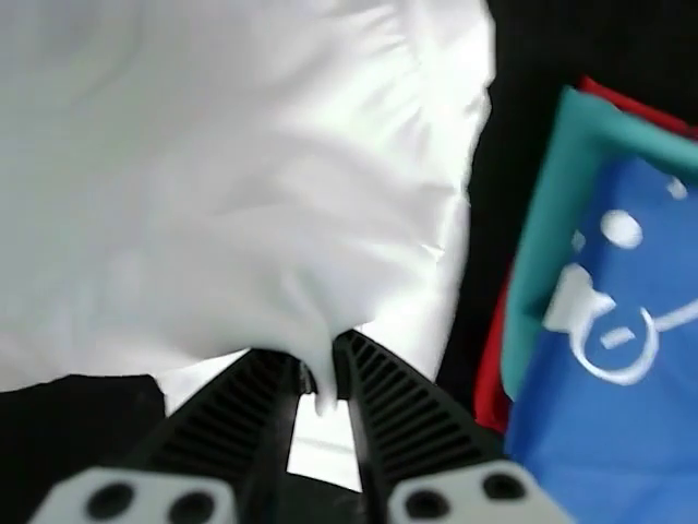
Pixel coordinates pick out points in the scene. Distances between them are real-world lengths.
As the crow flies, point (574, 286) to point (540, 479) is 6.8 cm.
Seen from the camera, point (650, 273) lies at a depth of 15.5 cm.
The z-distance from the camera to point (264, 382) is 10.8 cm.
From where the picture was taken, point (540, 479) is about 17.0 cm away.
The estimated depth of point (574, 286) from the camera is 15.9 cm.
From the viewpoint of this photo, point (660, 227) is 15.4 cm away.
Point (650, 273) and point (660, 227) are 1.4 cm apart.
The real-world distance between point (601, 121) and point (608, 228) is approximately 4.5 cm.
